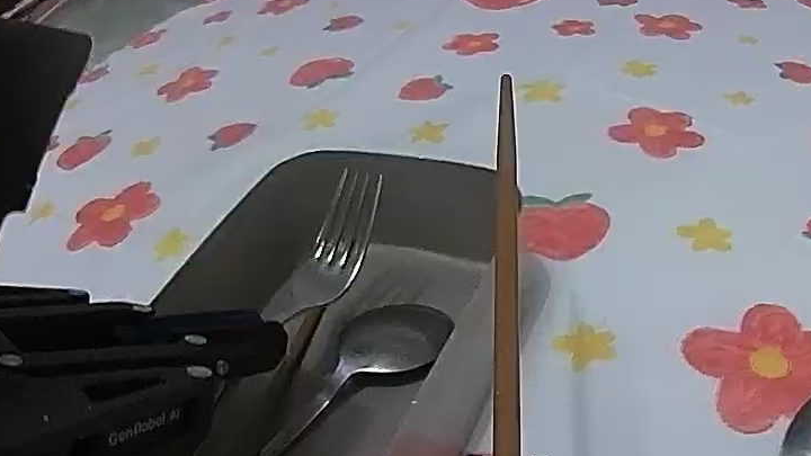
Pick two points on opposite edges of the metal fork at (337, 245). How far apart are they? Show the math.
True span ~ 7.2 cm
Edge pixels: (301, 312), (376, 174)
Span in pixels = sqrt((376 - 301)**2 + (312 - 174)**2) = 157 px
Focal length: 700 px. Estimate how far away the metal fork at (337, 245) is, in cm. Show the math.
Depth = focal length * true span / span in pixels = 700 * 7.2 / 157 = 32.1 cm
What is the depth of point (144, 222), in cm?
37.9
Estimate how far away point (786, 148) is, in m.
0.380
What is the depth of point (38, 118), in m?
0.113
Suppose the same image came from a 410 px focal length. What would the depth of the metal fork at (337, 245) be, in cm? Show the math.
Depth = focal length * true span / span in pixels = 410 * 7.2 / 157 = 18.8 cm
